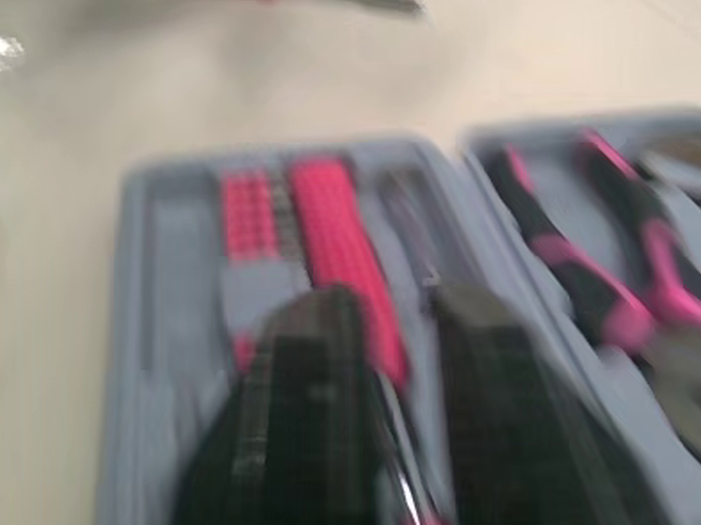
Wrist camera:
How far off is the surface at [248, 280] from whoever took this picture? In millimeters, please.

222 millimeters

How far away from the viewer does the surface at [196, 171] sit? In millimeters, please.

265 millimeters

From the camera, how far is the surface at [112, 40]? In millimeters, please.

371 millimeters

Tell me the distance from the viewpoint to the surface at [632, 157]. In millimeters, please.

291 millimeters

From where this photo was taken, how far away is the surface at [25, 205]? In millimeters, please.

276 millimeters

